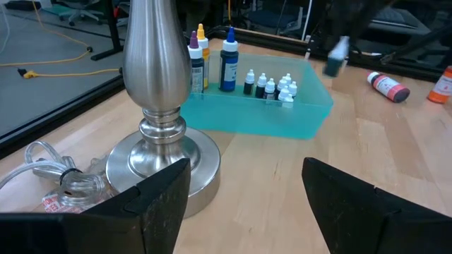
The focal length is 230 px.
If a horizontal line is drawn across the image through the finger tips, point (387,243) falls below it.
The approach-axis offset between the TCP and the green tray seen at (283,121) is 22.6cm.
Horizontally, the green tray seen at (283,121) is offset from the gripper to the right.
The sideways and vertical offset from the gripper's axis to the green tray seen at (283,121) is 7.1cm to the right and 4.9cm down.
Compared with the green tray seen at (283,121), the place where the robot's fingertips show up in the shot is lower.
